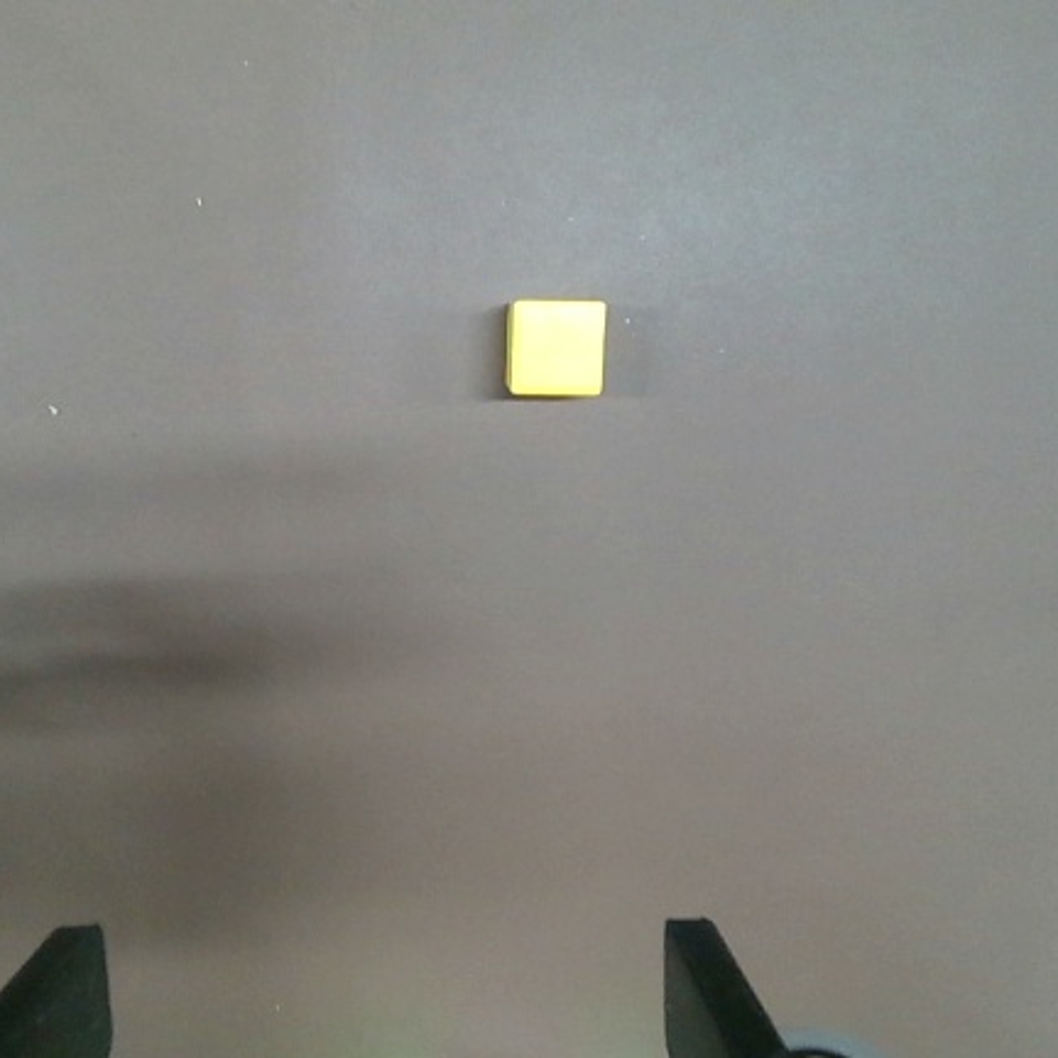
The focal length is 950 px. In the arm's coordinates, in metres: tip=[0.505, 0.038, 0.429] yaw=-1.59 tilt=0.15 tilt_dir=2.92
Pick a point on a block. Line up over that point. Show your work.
Block: pixel (557, 346)
Spot straight below the gripper: (444, 505)
Offset right in the picture ≈ 0.064 m
Offset up in the picture ≈ 0.093 m
Picture right, in the arm's axes = (cos(yaw), sin(yaw)) = (cos(-1.59), sin(-1.59)) = (-0.019, -1.000)
Picture up, in the arm's axes = (-sin(yaw), cos(yaw)) = (1.000, -0.019)
Move = offset right × picture right + offset up × picture up = 0.064 × (-0.019, -1.000) + 0.093 × (1.000, -0.019) = (0.092, -0.066) m
Goal = tip + move = (0.505, 0.038) + (0.092, -0.066) = (0.597, -0.028) m
Length of the move = √(0.092² + (-0.066)²) = 0.113 m
Lined up before moving (within 0.02 m)? 0.113 ≥ 0.02, so no
